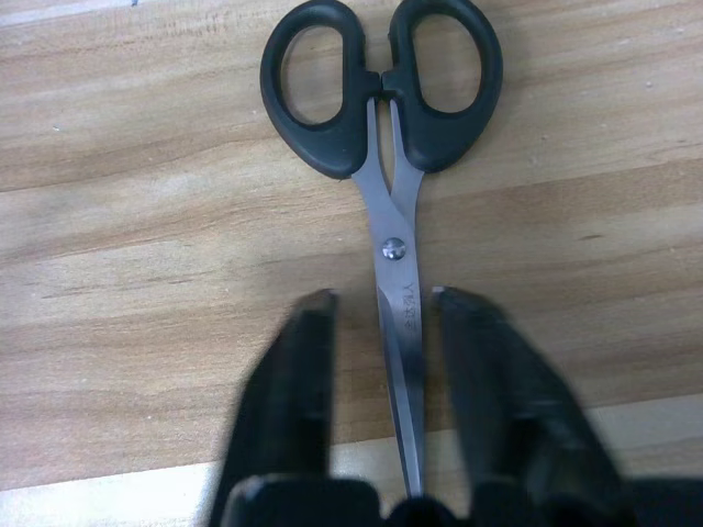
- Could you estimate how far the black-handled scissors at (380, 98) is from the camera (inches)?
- The black-handled scissors at (380, 98) sits about 4.8 inches away.
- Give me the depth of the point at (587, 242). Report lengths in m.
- I'd say 0.119 metres.
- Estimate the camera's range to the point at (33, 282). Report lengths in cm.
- Close to 12.7 centimetres.
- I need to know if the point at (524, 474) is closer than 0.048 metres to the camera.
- No
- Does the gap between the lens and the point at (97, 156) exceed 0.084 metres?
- Yes
